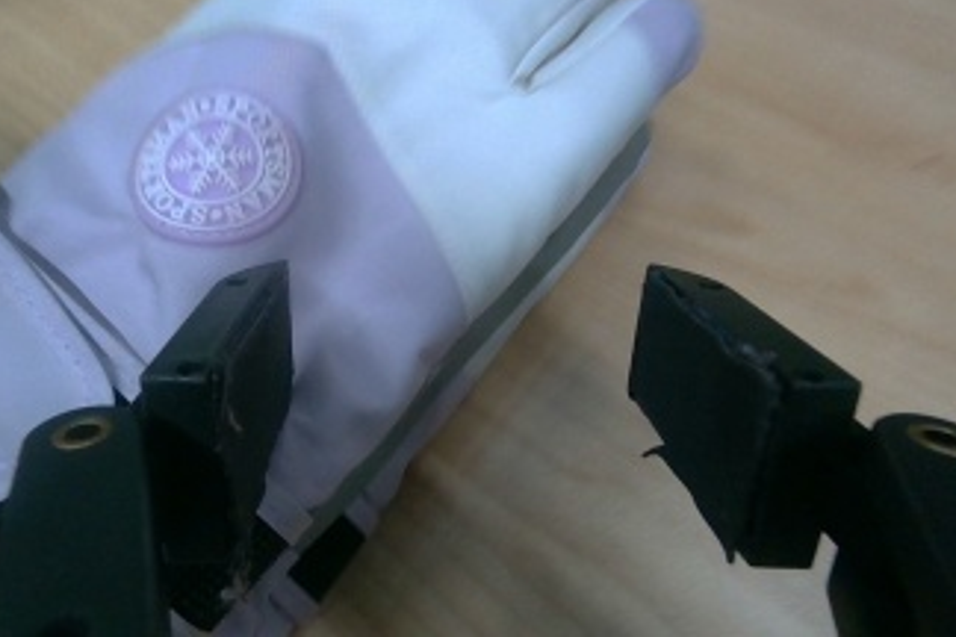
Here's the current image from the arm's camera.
The physical width of the round badge at (x=216, y=172) comes out to 0.022 m.
Seen from the camera, the round badge at (x=216, y=172) lies at a depth of 0.088 m.
